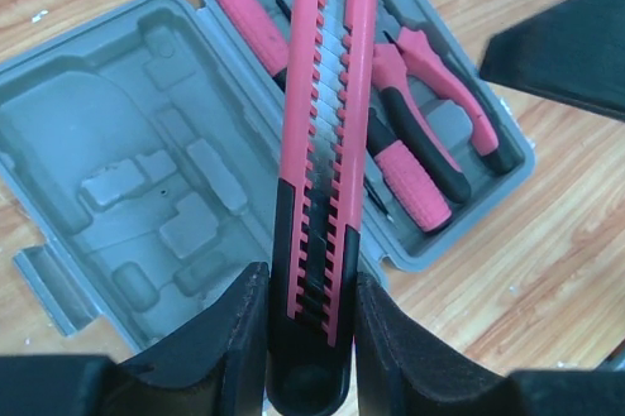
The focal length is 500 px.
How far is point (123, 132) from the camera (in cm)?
25.3
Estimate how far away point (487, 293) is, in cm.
30.8
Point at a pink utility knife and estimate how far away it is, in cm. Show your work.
Location: (320, 194)
Edge pixels: (281, 163), (363, 169)
Span in the image = √((363 − 281)² + (169 − 163)²) = 82 px
Real span ≈ 2.2 cm
Distance from the camera = focal length × real span ÷ span in the image = 500 × 2.2 ÷ 82 = 13.4 cm
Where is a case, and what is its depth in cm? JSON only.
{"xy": [132, 130], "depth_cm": 25.4}
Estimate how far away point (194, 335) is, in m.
0.092
